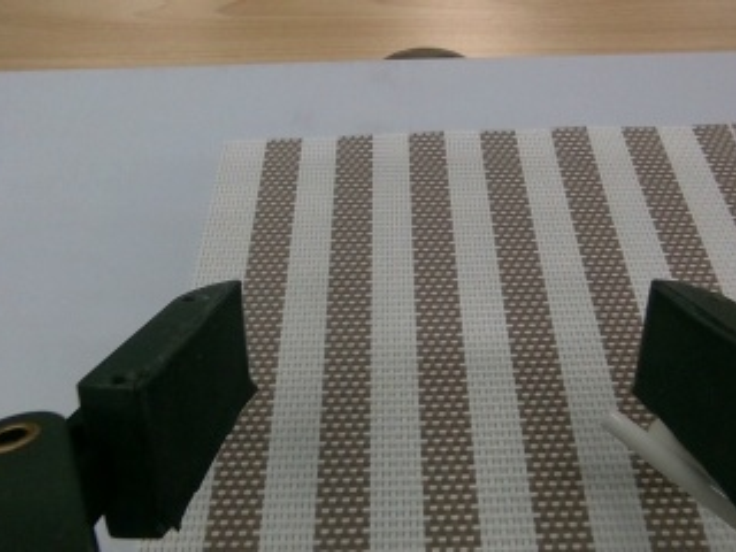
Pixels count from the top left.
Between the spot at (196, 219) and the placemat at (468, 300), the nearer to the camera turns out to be the placemat at (468, 300).
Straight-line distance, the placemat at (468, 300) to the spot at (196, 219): 3.2 inches.
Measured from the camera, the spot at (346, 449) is 4.4 inches away.
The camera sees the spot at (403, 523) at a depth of 4.0 inches.
